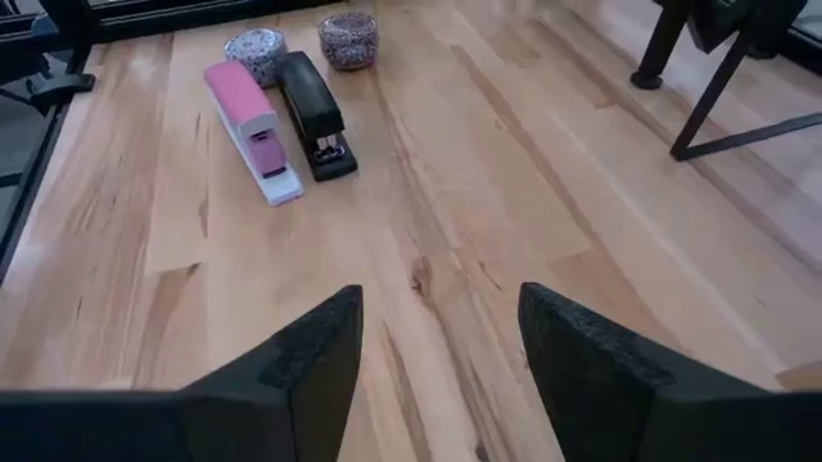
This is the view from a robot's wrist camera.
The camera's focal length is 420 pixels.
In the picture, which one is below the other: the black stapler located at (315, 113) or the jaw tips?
the jaw tips
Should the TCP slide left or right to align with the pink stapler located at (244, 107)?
left
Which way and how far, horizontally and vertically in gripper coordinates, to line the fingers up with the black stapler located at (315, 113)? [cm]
8.0 centimetres left; 2.9 centimetres up
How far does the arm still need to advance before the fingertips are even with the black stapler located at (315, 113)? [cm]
22.0 centimetres
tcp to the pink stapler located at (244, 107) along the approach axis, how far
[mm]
202 millimetres
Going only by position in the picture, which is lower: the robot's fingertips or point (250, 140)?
the robot's fingertips
